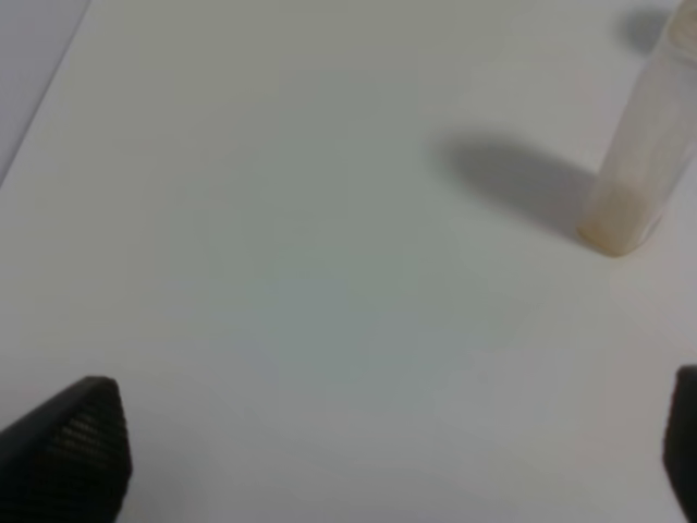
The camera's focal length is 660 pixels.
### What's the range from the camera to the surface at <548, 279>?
About 40.5 centimetres

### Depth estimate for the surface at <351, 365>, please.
About 36.9 centimetres

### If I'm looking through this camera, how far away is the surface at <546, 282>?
About 40.3 centimetres

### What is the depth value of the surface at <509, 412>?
About 34.8 centimetres

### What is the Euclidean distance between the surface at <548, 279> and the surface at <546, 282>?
About 0.3 centimetres

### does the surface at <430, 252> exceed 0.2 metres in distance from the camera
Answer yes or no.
Yes

